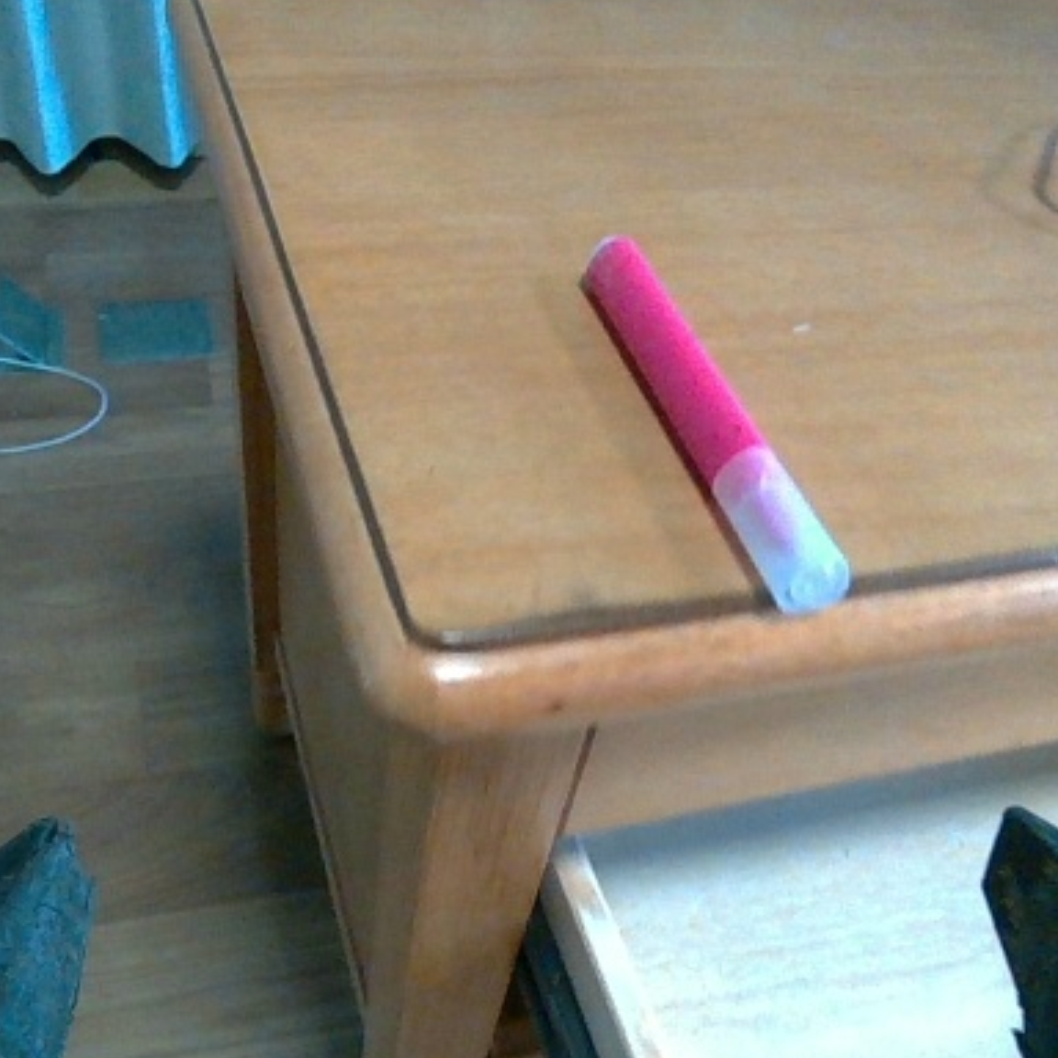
I'd like to know the distance between the table leg at <478, 808> and the drawer at <789, 976>. Measure in cm. Just the number.

19

Can you tell how far the pink marker at <789, 546> is from the camera? Measure in cm. Just the number.

23

For this image, determine the depth of the table leg at <478, 808>. Measure in cm. Just the number.

27

would the pink marker at <789, 546> be more than 3 centimetres across

nope

